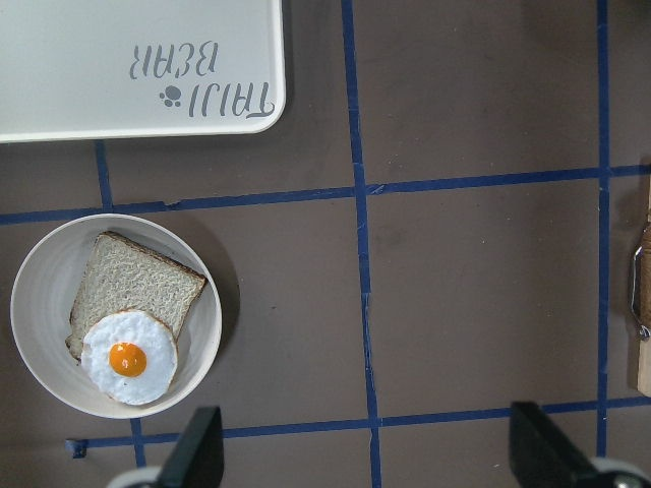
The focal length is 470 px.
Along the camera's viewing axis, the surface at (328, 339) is 0.475m out.
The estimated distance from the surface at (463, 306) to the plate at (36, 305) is 0.416m.
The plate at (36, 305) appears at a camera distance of 0.454m.
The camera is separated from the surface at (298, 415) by 0.485m.
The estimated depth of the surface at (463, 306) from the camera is 0.471m.
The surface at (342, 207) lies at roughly 0.457m from the camera.
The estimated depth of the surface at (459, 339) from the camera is 0.475m.
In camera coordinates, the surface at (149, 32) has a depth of 0.434m.
